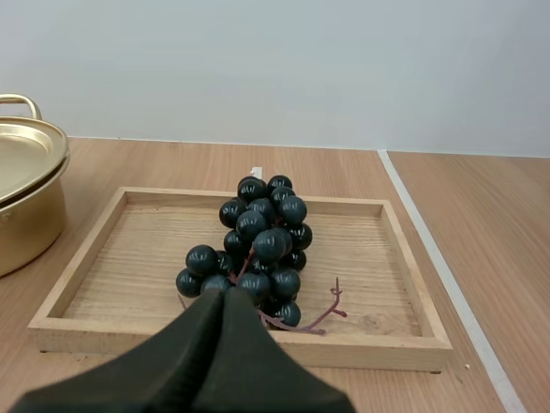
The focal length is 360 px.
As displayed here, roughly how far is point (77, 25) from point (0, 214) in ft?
0.863

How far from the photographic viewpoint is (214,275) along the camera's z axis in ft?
0.755

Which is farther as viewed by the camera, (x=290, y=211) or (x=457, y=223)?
(x=457, y=223)

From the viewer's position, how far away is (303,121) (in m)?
0.465

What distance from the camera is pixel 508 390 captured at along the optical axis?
0.747 feet

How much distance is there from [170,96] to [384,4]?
10.49 inches

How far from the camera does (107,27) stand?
1.310 ft

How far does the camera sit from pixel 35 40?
0.407 m

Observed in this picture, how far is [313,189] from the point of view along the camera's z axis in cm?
40.6

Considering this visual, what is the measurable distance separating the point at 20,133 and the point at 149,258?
0.175 metres

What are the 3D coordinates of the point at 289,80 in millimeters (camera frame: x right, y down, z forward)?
(17, -151, 435)

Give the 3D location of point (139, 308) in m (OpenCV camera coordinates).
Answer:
(-0.095, 0.071, 0.252)

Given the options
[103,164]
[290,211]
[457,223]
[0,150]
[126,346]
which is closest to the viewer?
[126,346]

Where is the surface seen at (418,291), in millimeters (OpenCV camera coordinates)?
(102, 61, 260)

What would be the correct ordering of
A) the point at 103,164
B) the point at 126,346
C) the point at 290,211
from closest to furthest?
1. the point at 126,346
2. the point at 290,211
3. the point at 103,164

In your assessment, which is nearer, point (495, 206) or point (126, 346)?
point (126, 346)

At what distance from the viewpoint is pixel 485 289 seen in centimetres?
29.6

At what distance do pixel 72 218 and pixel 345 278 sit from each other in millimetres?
259

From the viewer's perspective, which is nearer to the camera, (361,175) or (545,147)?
(361,175)

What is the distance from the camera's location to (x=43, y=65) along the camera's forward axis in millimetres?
422

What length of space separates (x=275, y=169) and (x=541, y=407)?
0.315m

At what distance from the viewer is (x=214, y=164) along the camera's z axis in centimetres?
43.8

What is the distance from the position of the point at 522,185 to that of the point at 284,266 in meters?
0.350
